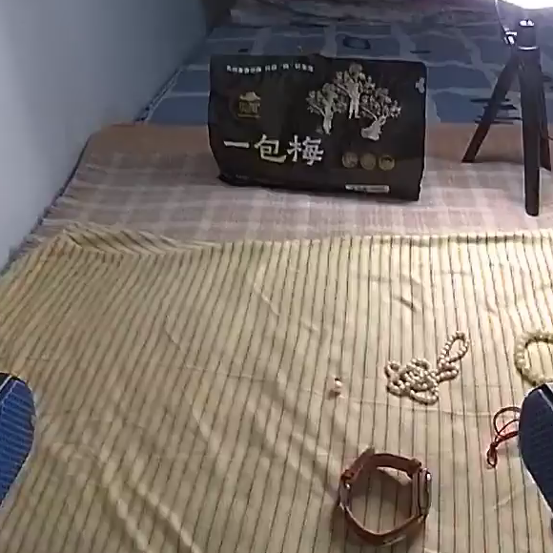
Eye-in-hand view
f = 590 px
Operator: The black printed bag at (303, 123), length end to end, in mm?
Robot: 236 mm
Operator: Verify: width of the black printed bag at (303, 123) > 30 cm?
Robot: No
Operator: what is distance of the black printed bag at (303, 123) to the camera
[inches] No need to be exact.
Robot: 24 in
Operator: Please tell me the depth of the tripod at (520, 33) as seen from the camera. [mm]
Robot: 558 mm
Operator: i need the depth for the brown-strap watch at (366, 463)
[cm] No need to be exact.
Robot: 34 cm
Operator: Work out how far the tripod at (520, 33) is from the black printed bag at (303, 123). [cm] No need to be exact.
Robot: 25 cm
